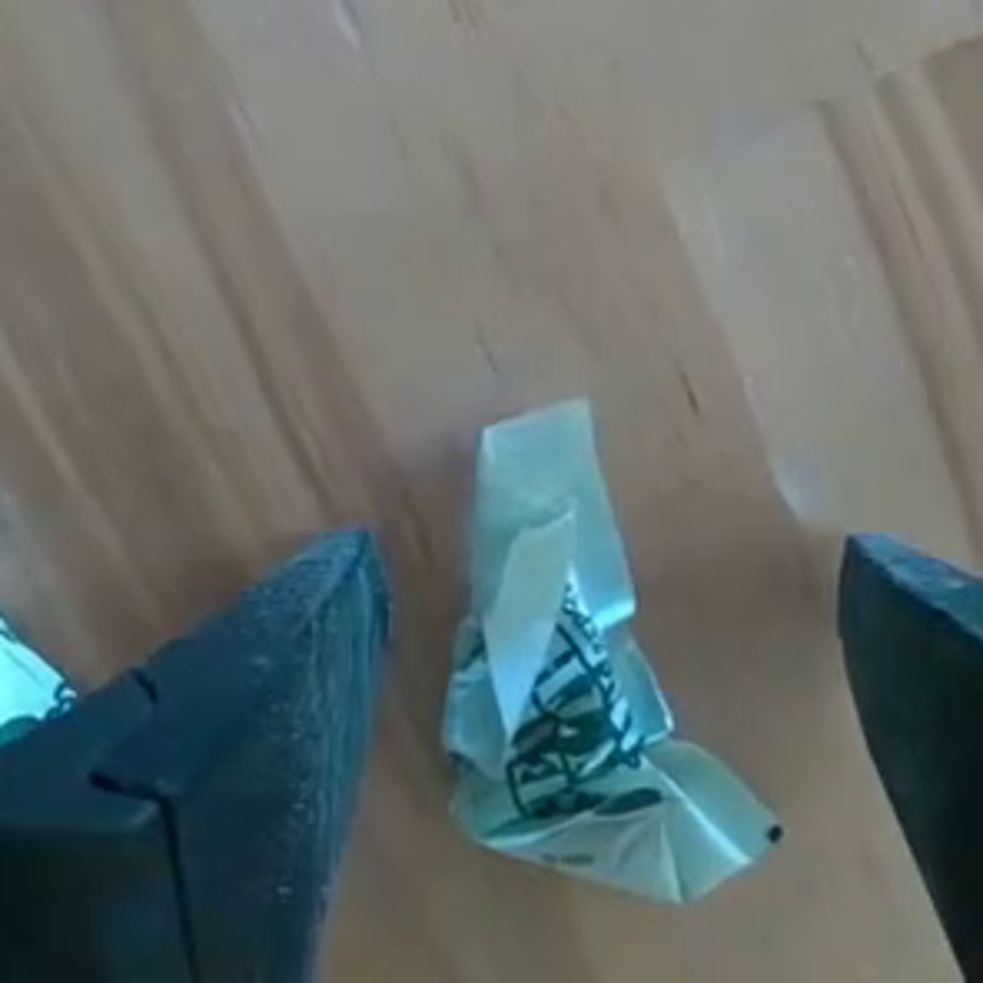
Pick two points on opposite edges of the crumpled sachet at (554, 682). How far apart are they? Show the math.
Actual size ≈ 3.9 cm
Endpoints: (472, 502), (655, 900)
Size in pixels = √((655 - 472)² + (900 - 502)²) = 438 px
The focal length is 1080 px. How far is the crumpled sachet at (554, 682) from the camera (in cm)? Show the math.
Distance = focal length · actual size / size in pixels = 1080 · 3.9 / 438 = 9.6 cm
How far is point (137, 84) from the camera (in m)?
0.085
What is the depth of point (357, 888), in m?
0.098
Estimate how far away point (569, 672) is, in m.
0.091
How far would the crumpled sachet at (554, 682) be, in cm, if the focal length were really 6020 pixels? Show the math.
Distance = focal length · actual size / size in pixels = 6020 · 3.9 / 438 = 53.6 cm
